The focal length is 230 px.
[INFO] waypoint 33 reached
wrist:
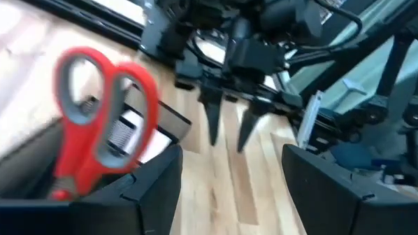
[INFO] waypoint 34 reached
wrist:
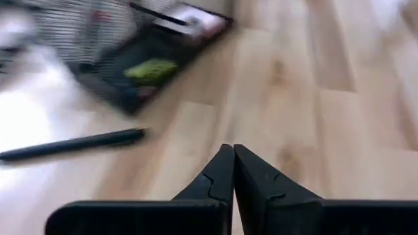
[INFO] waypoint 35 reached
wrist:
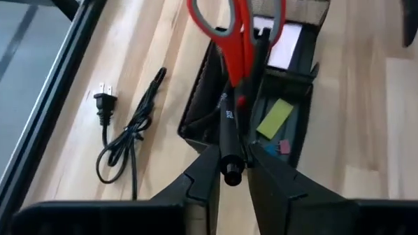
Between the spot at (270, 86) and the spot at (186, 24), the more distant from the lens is the spot at (186, 24).
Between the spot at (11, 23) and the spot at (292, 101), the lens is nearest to the spot at (292, 101).
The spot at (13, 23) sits 163.3cm from the camera.
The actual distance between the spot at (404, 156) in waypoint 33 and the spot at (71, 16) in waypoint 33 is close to 84.2cm.
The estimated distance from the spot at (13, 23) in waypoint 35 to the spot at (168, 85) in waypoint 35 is 198.6cm.
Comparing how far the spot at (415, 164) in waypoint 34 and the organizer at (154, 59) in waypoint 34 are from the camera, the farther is the organizer at (154, 59) in waypoint 34.
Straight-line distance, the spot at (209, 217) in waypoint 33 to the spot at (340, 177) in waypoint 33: 25.9cm.
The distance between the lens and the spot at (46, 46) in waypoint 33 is 33.5cm.
